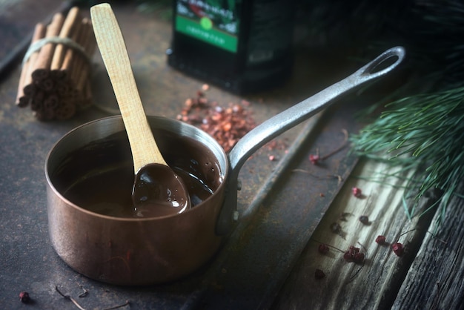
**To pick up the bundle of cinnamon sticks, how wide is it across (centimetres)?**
4.2

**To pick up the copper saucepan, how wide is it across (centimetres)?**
8.2

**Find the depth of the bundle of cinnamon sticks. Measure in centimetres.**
53.2

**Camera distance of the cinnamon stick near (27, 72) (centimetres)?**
54.5

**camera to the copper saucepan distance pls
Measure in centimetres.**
41.5

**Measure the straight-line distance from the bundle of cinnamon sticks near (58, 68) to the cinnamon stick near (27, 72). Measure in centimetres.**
2.6

